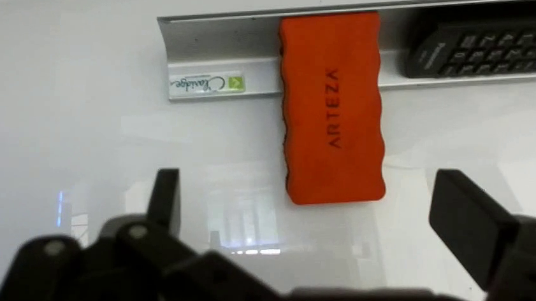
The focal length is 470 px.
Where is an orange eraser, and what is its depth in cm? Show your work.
Location: (330, 59)
Endpoints: (328, 15), (336, 201)
Apparent span = sqrt((336 - 328)^2 + (201 - 15)^2) = 186 px
True span ≈ 10.7 cm
Distance = focal length * true span / apparent span = 470 * 10.7 / 186 = 27.0 cm
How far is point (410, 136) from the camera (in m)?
0.310
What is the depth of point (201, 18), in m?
0.266
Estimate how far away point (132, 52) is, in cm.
32.8
